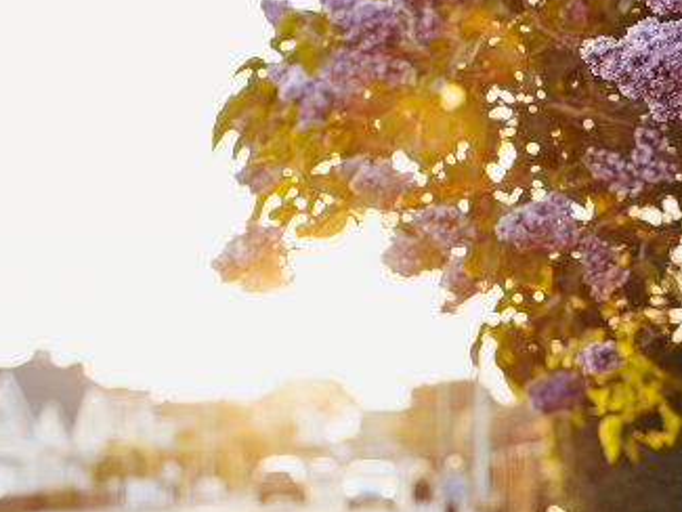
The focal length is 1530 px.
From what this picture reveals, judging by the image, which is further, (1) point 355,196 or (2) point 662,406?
(2) point 662,406

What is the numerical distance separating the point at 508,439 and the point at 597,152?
139 ft

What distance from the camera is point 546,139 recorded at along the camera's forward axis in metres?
4.65

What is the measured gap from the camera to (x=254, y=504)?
64.9 m

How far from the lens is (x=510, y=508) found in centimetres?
3030

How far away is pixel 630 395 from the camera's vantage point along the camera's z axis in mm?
6055

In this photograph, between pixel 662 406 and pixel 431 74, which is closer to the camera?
pixel 431 74

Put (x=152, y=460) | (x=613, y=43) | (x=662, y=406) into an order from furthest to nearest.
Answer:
(x=152, y=460)
(x=662, y=406)
(x=613, y=43)

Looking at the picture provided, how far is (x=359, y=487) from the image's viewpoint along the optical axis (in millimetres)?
62438

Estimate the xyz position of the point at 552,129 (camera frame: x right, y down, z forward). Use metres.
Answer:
(0.67, -0.40, 4.85)

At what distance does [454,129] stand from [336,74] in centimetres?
51

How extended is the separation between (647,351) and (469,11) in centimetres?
174

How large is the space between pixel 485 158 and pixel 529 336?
3.11 ft

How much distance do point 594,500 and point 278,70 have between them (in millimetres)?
9149

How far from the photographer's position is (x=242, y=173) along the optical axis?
5569 millimetres

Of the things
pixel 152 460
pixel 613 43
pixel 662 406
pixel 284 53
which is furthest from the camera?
pixel 152 460

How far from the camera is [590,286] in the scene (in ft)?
16.8

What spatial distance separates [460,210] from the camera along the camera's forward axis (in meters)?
4.73

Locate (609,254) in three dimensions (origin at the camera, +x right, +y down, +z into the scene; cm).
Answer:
(82, 0, 465)

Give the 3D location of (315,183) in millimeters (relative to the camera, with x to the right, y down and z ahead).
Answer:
(-79, -229, 4842)

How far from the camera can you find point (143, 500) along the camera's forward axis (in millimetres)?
66747

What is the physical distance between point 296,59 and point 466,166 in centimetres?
78

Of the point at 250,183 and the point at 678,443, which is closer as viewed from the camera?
the point at 250,183
